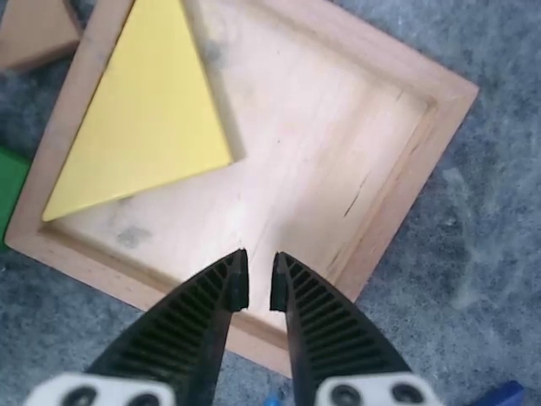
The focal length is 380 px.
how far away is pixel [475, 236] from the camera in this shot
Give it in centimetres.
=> The depth is 14.3 centimetres.
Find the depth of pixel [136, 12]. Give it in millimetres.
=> I'd estimate 123 millimetres.
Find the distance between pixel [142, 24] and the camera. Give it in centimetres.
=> Close to 12.4 centimetres.
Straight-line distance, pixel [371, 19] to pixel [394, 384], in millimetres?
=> Estimated: 113 millimetres.
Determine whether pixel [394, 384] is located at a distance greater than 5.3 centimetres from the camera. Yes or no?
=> Yes
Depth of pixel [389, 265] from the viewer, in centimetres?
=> Close to 14.6 centimetres.
